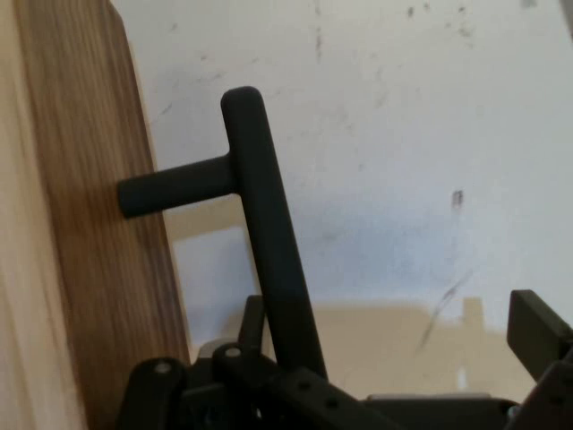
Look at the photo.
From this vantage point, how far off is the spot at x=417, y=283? 23.7 centimetres
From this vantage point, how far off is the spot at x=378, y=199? 24.3 centimetres
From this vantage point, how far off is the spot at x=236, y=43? 26.0 centimetres
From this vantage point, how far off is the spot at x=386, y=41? 25.3 centimetres
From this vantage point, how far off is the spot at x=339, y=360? 23.6 centimetres
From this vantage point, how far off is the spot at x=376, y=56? 25.2 centimetres
